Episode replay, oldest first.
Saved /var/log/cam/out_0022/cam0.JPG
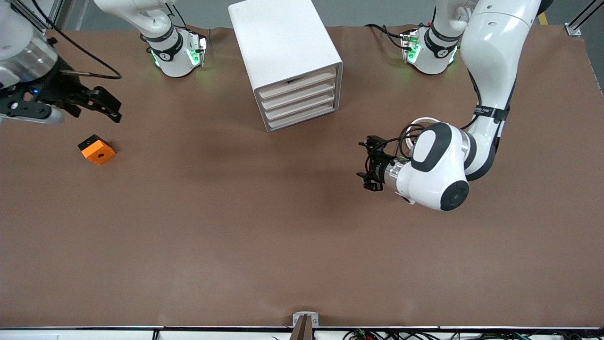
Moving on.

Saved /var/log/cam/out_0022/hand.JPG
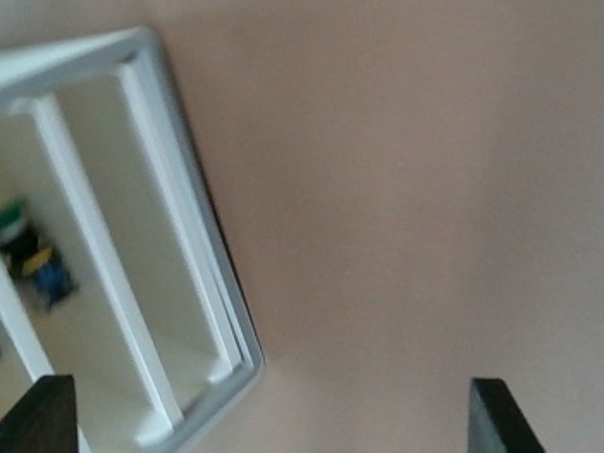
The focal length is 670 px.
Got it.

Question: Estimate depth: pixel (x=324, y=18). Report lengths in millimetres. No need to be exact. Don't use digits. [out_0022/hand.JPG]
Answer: Three hundred forty millimetres

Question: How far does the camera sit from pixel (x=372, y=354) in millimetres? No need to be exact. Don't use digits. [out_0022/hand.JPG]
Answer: Four hundred fifty millimetres

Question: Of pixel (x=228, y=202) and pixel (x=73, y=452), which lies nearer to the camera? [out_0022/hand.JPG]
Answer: Pixel (x=73, y=452)

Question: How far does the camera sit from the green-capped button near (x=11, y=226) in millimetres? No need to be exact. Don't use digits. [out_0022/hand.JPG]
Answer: Four hundred eighty millimetres

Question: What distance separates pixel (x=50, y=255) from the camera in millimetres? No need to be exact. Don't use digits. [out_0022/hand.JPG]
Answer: Four hundred eighty millimetres

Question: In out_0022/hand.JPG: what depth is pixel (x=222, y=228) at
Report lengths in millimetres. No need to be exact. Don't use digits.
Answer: Four hundred ninety-six millimetres

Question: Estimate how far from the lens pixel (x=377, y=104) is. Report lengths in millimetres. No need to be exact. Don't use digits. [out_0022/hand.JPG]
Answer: Three hundred forty-five millimetres

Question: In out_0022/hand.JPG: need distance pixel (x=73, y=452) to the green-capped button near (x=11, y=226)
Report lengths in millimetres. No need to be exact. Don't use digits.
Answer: Three hundred sixty-four millimetres

